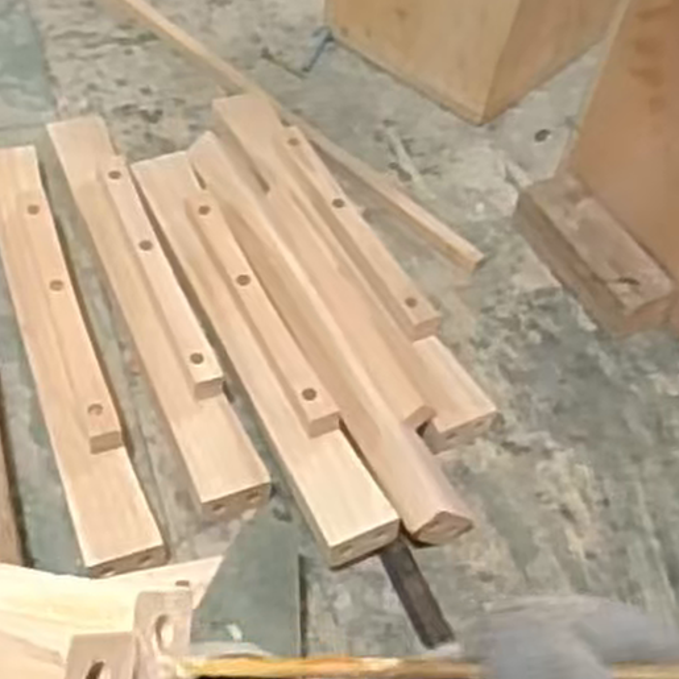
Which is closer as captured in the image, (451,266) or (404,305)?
(404,305)

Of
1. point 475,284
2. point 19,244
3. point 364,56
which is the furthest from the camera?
point 364,56

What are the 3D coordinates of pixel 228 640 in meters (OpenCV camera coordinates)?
(-0.061, 0.164, 0.575)

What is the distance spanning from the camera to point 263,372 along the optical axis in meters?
0.706

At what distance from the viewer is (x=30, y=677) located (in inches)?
10.05

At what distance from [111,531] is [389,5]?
0.574 m

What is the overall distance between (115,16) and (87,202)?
31.5cm

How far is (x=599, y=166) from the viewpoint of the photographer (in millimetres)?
860

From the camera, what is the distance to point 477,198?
0.920 meters

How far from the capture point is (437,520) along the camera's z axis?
645 mm

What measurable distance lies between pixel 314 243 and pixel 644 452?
0.925 feet

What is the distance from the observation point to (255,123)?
0.903 metres

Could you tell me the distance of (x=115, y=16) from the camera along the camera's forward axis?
1.041 meters

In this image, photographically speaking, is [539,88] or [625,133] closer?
[625,133]

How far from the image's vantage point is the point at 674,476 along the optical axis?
0.747 meters

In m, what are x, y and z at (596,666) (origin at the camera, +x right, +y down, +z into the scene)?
(0.056, 0.071, 0.234)

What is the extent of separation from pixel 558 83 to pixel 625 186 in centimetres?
25.5

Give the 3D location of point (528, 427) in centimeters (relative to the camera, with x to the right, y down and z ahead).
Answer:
(13.4, 6.3, 76.2)

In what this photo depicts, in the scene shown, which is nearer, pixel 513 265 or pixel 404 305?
pixel 404 305

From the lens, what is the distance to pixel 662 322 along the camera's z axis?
2.752 feet

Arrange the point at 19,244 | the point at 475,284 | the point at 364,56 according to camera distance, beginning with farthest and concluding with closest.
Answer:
the point at 364,56 → the point at 475,284 → the point at 19,244

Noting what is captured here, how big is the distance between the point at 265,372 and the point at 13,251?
212mm

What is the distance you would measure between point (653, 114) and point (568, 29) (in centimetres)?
25.8
